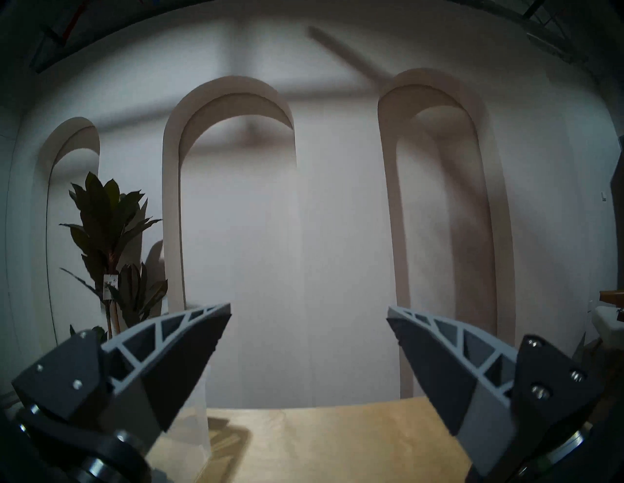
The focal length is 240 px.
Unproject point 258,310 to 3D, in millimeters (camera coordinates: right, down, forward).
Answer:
(-313, 450, 1478)

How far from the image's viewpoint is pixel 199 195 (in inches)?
59.75

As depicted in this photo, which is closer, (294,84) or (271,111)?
(294,84)

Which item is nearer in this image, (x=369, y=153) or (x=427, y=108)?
(x=369, y=153)

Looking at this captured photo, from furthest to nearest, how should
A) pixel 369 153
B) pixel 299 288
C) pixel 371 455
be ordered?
pixel 299 288
pixel 369 153
pixel 371 455

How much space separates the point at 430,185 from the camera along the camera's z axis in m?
1.539

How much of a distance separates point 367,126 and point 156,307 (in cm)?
162.1

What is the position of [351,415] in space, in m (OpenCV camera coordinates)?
(0.087, 0.355, 0.439)

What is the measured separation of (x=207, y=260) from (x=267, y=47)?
1.435 m

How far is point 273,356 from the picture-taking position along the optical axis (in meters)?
1.463

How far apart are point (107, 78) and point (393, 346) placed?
2.661 m

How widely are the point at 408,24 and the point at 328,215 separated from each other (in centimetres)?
153.0

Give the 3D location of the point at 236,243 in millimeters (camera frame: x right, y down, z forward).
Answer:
(-460, 26, 1501)

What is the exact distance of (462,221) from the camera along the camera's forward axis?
152.4cm

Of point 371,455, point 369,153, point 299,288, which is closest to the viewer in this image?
point 371,455

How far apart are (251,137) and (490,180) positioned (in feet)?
5.443

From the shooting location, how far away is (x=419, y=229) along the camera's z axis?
1.521 meters

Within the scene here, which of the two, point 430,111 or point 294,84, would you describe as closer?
point 294,84

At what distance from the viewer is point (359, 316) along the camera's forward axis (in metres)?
1.292

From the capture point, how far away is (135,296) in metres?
1.172

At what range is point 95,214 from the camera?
0.975 m

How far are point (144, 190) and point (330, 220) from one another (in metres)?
1.119

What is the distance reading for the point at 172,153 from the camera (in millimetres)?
1444
